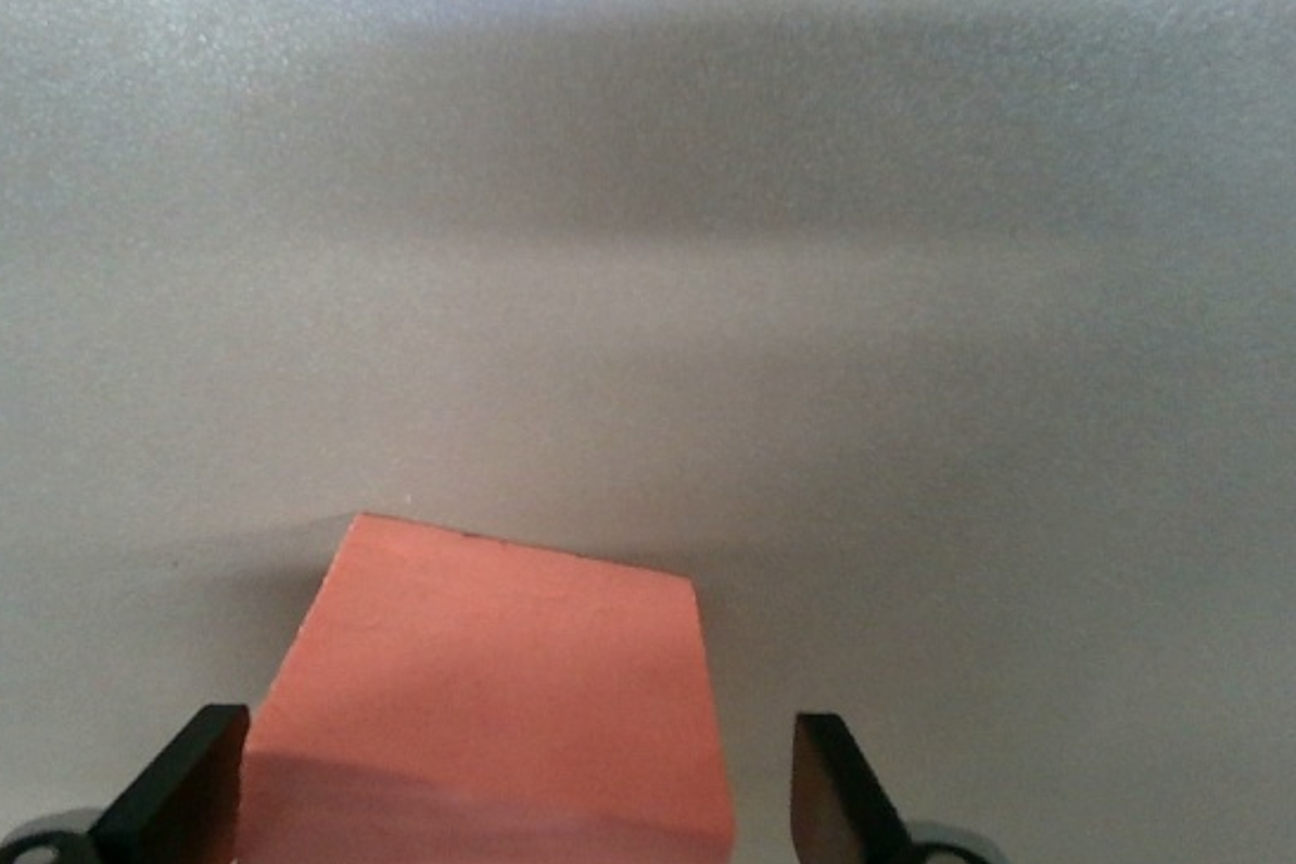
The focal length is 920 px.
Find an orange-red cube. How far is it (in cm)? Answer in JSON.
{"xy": [490, 746], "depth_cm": 11.8}
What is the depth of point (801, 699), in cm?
17.9
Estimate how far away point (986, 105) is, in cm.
13.7
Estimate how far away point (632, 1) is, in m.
0.132
